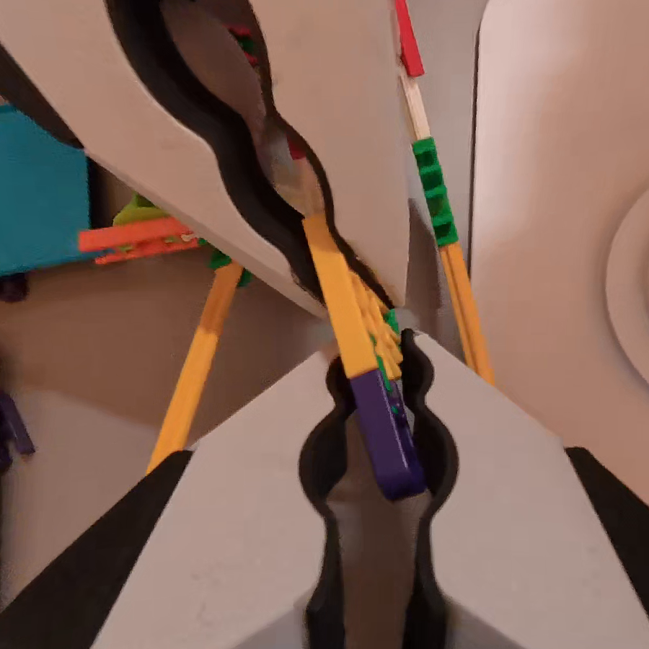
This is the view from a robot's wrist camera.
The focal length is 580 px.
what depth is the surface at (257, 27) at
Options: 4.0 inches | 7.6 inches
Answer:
4.0 inches
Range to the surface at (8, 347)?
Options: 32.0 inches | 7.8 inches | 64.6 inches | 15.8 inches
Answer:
7.8 inches
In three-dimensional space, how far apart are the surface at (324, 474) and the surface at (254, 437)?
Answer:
0.5 inches.
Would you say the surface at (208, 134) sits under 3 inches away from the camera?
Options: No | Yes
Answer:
No
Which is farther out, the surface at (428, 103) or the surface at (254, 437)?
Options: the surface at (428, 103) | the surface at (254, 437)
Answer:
the surface at (428, 103)
